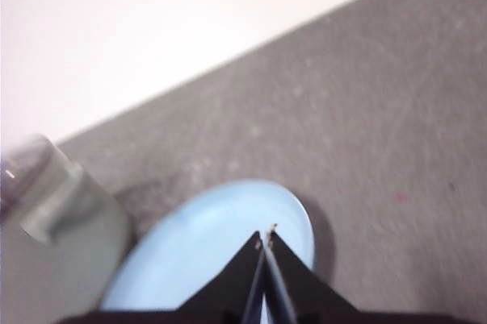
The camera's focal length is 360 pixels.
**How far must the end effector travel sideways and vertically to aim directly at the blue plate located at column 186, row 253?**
Translate 7.5 centimetres left and 13.1 centimetres down.

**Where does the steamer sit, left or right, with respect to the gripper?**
Confirmed: left.

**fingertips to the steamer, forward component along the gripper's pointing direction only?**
Close to 14.2 centimetres.

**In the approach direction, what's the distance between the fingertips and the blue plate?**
18.5 centimetres or so.

